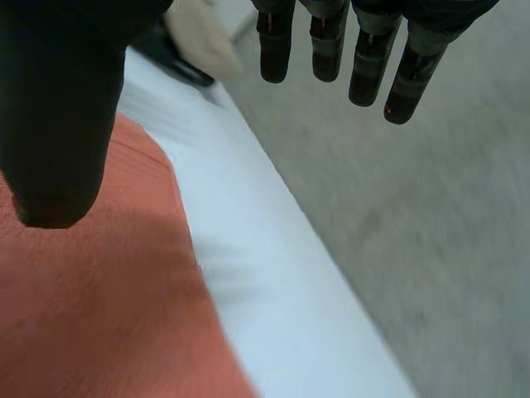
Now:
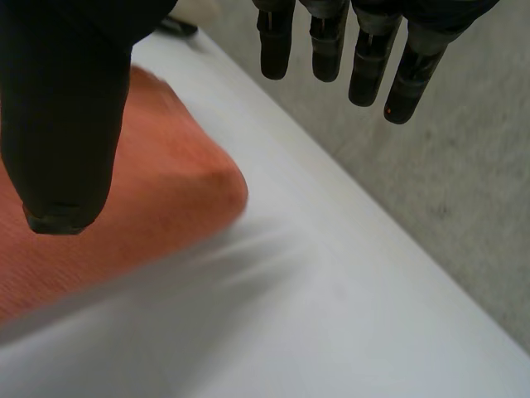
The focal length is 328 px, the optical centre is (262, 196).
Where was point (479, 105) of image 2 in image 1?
[471, 222]
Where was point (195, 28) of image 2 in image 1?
[212, 80]
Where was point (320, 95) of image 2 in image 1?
[320, 172]
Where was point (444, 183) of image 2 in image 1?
[425, 291]
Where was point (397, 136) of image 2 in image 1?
[386, 231]
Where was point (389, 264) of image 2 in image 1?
[354, 371]
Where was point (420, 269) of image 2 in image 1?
[385, 380]
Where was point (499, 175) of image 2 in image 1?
[481, 297]
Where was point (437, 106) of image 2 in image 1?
[431, 212]
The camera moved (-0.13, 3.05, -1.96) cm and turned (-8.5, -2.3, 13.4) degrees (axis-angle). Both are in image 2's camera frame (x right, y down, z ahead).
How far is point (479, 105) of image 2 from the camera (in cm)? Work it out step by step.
Match in image 1: (471, 222)
Lens distortion: small
Without the rotation = (471, 222) rotated by (8.5, 2.3, -13.4) degrees = (487, 121)
Disparity in y = 121 - 105 = 16 px
Pixels from centre = 121 - 196 = -75 px
Depth = (focal length × move down - pixels from centre × move ahead) / disparity = (328 × 3.05 - (-75) × (-1.96)) / 16 = (1000.4 - 147) / 16 = 853.4 / 16 = 53.3 cm
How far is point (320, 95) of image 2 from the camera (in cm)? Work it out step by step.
Match in image 1: (320, 172)
Lens distortion: small
Without the rotation = (320, 172) rotated by (8.5, 2.3, -13.4) degrees = (322, 107)
Disparity in y = 107 - 95 = 12 px
Pixels from centre = 107 - 196 = -89 px
Depth = (focal length × move down - pixels from centre × move ahead) / disparity = (328 × 3.05 - (-89) × (-1.96)) / 12 = (1000.4 - 174.44) / 12 = 825.96 / 12 = 68.8 cm
